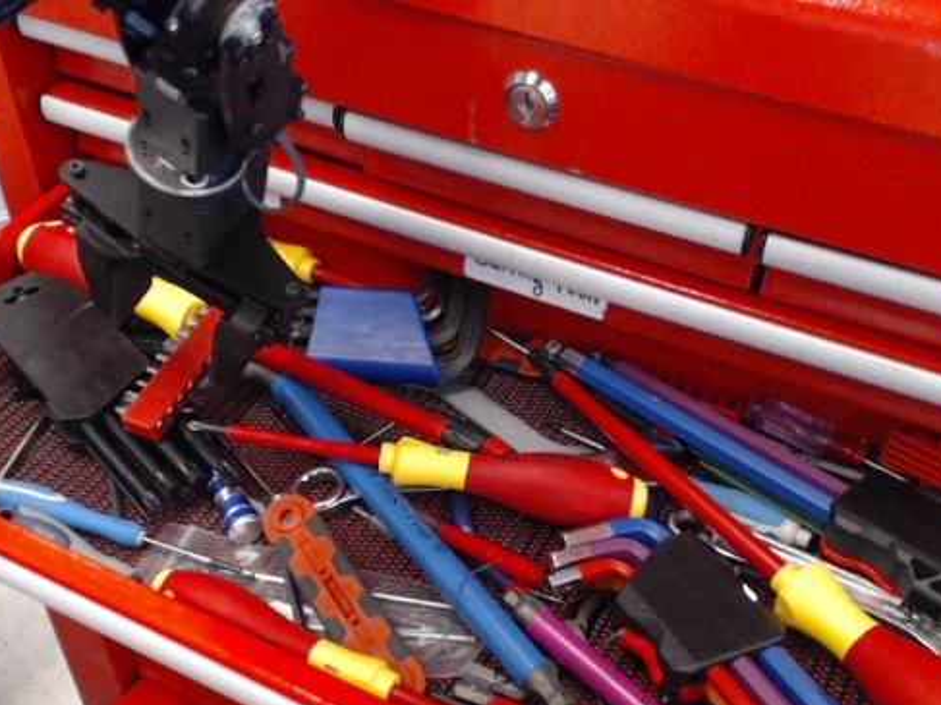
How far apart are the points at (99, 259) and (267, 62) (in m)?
0.129
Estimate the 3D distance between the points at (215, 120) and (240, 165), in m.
0.031
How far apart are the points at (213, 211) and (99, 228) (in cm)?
6.2
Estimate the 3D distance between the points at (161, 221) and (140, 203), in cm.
0.9
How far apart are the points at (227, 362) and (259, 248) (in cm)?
5.1
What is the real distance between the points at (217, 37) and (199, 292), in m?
0.139
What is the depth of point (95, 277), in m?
0.452
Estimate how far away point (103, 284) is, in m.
0.455
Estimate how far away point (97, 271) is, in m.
0.448
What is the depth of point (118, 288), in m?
0.470
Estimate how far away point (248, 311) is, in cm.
43.7
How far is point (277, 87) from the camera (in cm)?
36.4
